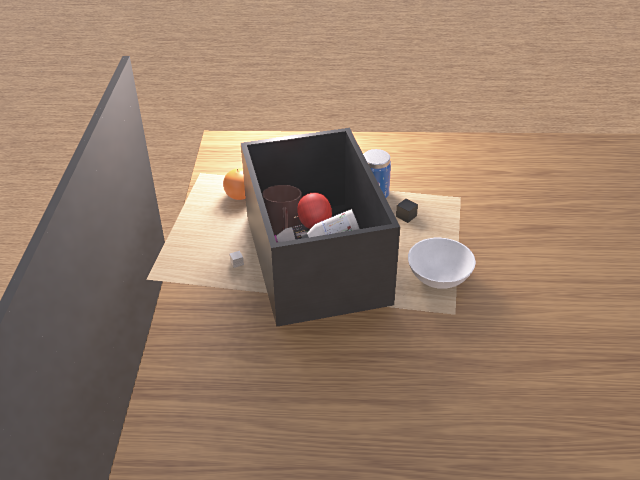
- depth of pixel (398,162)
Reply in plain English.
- Somewhere near 2.03 metres.
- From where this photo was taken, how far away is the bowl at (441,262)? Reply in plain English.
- Maybe 1.71 metres.
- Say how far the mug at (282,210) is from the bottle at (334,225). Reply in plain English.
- Around 0.24 metres, point to point.
